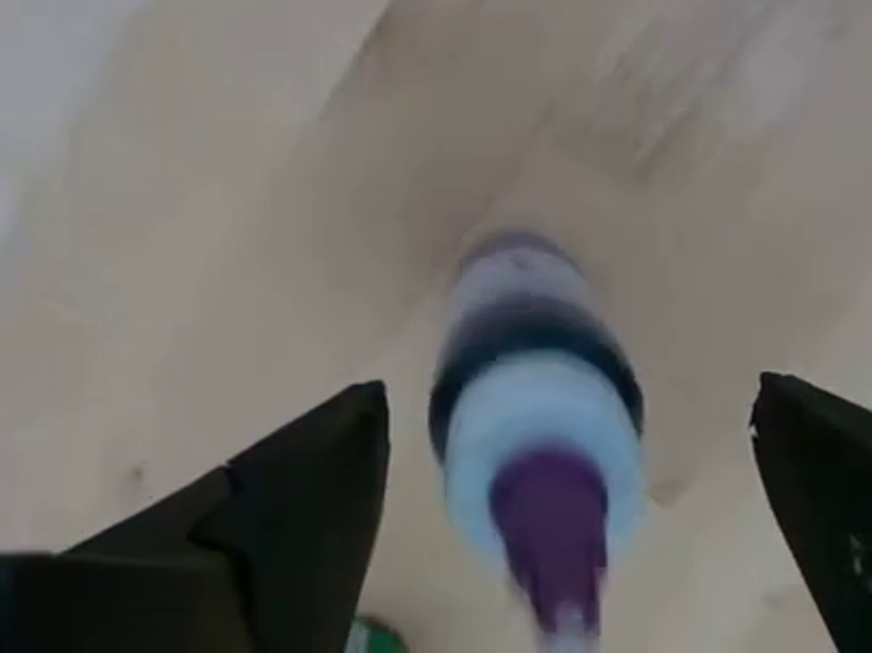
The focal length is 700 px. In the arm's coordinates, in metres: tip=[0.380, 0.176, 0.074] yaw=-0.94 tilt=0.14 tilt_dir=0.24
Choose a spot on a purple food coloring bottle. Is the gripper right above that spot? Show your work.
Purple food coloring bottle: at (535, 415)
Where the gripper would land: (566, 395)
Gap right in the image ~ -0.007 m
Gap up in the image ~ 0.008 m, ignoring height (the point only appears below the landing spot because of the viewpoint)
Image right, in the arm's axes = (cos(yaw), sin(yaw)) = (cos(-0.94), sin(-0.94)) = (0.590, -0.808)
Image up, in the arm's axes = (-sin(yaw), cos(yaw)) = (0.808, 0.590)
Move = gap right * image right + gap up * image up = -0.007 * (0.590, -0.808) + 0.008 * (0.808, 0.590) = (0.002, 0.010) m
New position = tip + move = (0.380, 0.176) + (0.002, 0.010) = (0.382, 0.186) m
Distance to move = sqrt(0.002**2 + 0.010**2) = 0.010 m
Lined up (within 0.02 m)? 0.010 < 0.02, so yes
